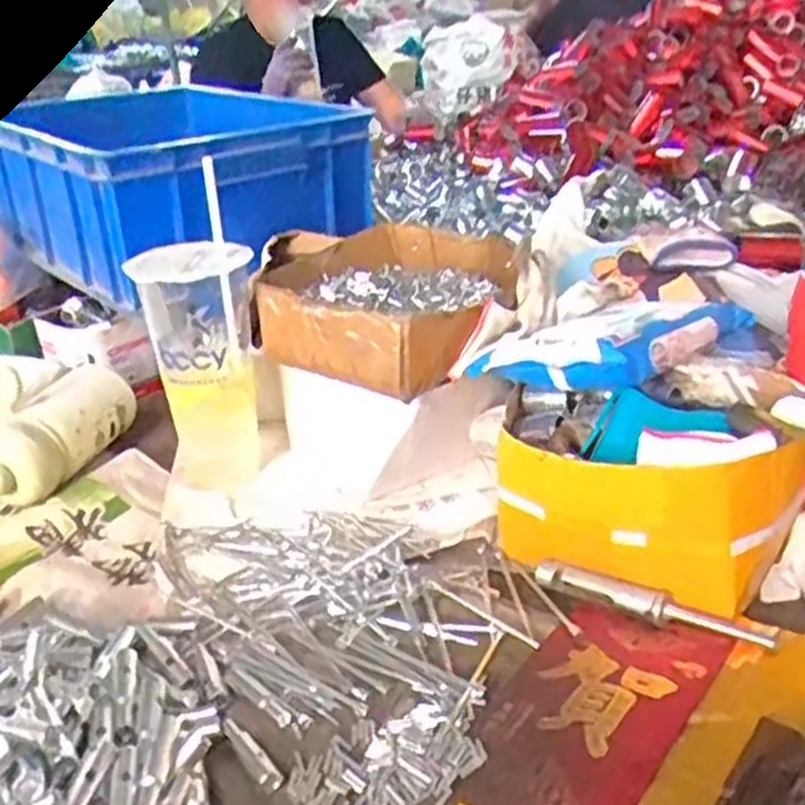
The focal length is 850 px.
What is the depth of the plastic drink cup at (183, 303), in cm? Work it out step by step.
Edge pixels: (204, 157), (227, 491)
Actual size across the view ~ 25.5 cm
Size in the image = sqrt((227 - 204)**2 + (491 - 157)**2) = 335 px
Distance from the camera = focal length * actual size / size in the image = 850 * 25.5 / 335 = 64.7 cm
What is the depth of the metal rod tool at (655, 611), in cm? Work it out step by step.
Edge pixels: (534, 571), (776, 645)
Actual size across the view ~ 14.3 cm
Size in the image = sqrt((776 - 534)**2 + (645 - 571)**2) = 253 px
Distance from the camera = focal length * actual size / size in the image = 850 * 14.3 / 253 = 48.0 cm
